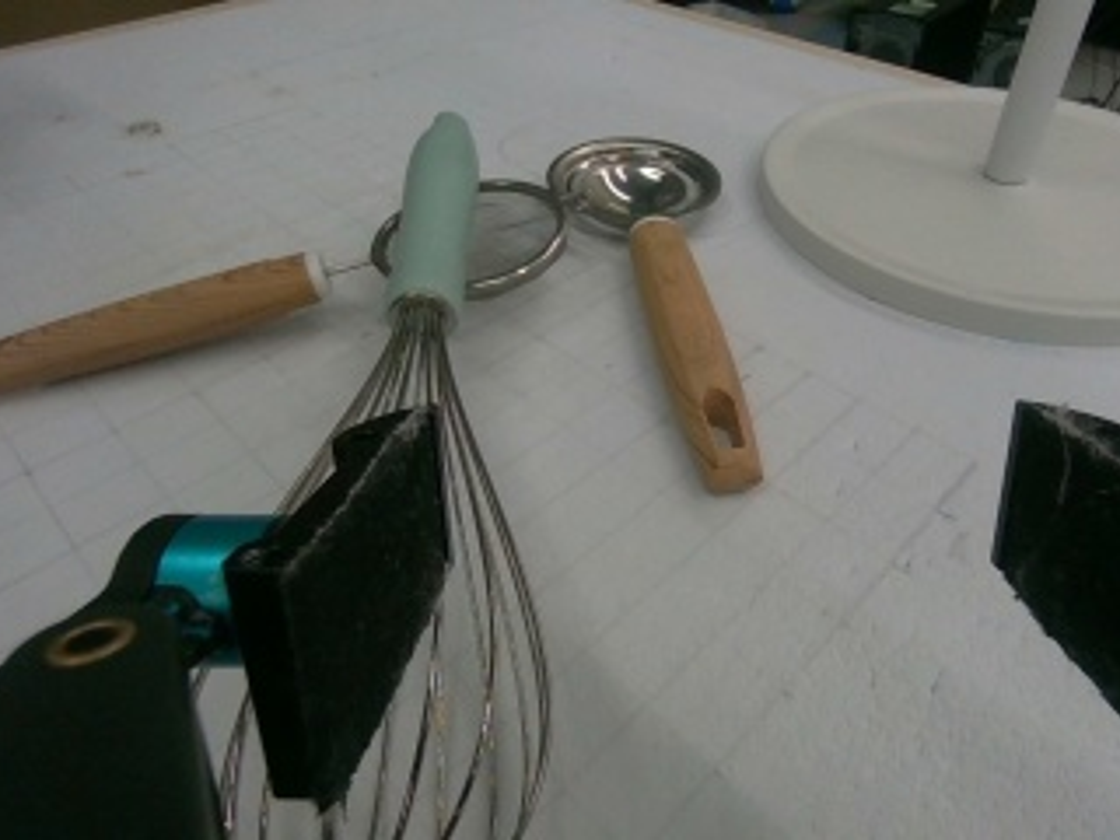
<question>If the mint-green handle at pixel (425, 253) is nudged a bit to the right in the camera view, does the horizontal gap between it and the wooden handle at pixel (701, 379) shrink?</question>
<answer>Yes.</answer>
<question>Is the mint-green handle at pixel (425, 253)'s pixel column index in the image lower than the wooden handle at pixel (701, 379)'s?</question>
<answer>Yes.</answer>
<question>Rejecting the object shown higher in the frame, which of the wooden handle at pixel (701, 379) or the whisk would be chosen?</question>
<answer>The whisk.</answer>
